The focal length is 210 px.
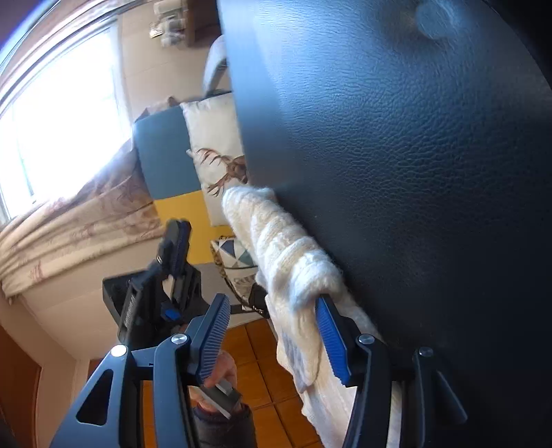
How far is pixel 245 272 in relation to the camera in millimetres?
926

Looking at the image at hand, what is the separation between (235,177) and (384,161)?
2.183 ft

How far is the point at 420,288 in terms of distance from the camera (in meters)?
0.068

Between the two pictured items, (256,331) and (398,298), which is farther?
(256,331)

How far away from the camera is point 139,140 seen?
27.77 inches

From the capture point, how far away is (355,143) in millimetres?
80

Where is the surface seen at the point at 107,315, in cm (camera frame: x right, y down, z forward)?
(-128.6, 58.7, 122.5)

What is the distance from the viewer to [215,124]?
59.7cm

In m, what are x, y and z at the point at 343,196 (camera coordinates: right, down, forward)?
(0.038, -0.023, 0.106)

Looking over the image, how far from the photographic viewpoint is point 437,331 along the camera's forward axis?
0.198ft

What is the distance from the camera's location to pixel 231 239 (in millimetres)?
894

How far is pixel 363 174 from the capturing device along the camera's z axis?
3.32 inches

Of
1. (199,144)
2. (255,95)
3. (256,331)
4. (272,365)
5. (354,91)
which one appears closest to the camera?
(354,91)

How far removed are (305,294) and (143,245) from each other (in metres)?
1.252

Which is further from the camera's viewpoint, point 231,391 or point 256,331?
point 256,331

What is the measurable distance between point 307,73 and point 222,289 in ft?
3.820

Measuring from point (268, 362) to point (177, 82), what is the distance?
1843 mm
